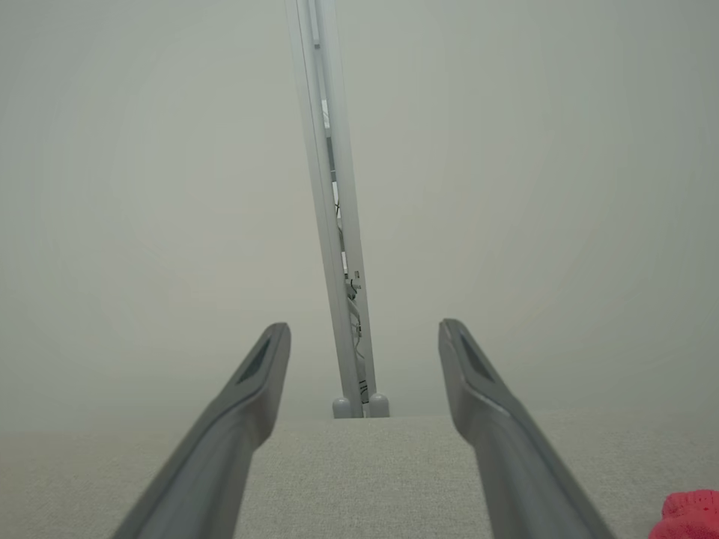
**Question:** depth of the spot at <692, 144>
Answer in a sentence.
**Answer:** Along the camera's viewing axis, the spot at <692, 144> is 57.7 cm out.

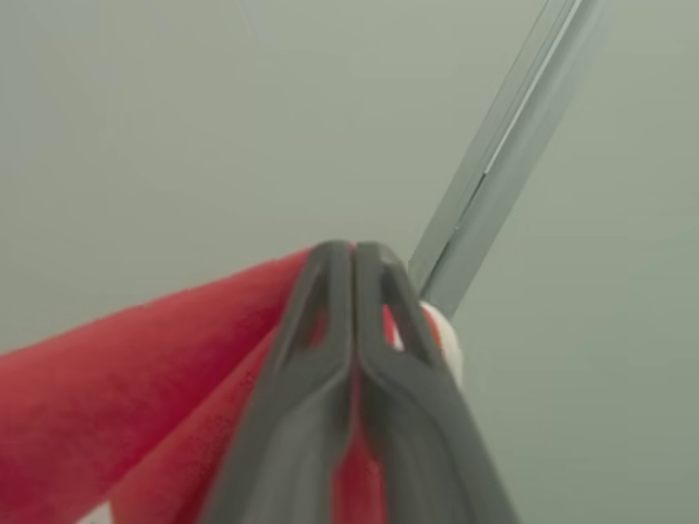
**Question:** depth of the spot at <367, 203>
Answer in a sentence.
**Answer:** Along the camera's viewing axis, the spot at <367, 203> is 64.9 cm out.

